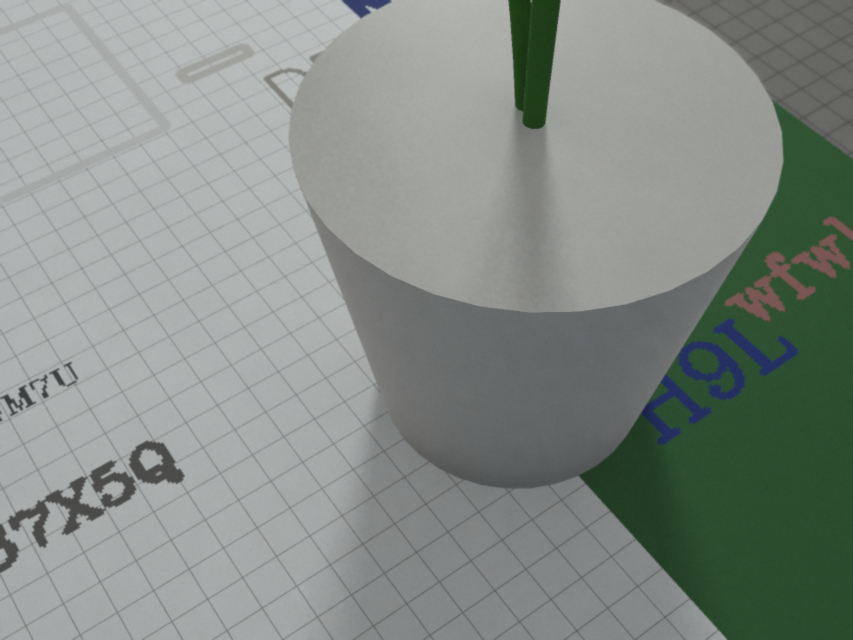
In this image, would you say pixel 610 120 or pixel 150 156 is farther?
pixel 150 156

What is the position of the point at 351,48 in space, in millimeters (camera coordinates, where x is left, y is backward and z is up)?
(14, -209, 52)

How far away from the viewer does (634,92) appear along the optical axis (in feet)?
0.658

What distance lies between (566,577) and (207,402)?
0.301 feet

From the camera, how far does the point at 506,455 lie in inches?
8.78

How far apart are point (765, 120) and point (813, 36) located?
4.464ft

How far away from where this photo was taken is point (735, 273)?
0.910 ft

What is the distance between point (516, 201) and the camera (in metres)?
0.184

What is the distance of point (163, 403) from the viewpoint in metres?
0.255

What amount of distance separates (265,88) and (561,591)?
17.6 cm

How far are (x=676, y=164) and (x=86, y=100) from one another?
0.651 ft

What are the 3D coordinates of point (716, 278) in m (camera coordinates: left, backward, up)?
(-0.049, -0.183, 0.007)

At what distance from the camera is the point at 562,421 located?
0.685 feet

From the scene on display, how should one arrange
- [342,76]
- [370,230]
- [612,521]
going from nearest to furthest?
[370,230], [342,76], [612,521]

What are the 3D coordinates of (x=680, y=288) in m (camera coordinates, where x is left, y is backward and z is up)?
(-0.040, -0.174, 0.005)

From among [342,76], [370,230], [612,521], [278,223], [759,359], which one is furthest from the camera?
[278,223]

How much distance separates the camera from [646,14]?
0.705ft

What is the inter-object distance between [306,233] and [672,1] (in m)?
1.317

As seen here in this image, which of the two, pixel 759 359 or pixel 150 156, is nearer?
pixel 759 359

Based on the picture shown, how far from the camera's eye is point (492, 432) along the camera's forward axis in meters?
0.213

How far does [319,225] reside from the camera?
187mm

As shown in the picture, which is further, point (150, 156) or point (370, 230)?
point (150, 156)

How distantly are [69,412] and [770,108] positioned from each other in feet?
0.548
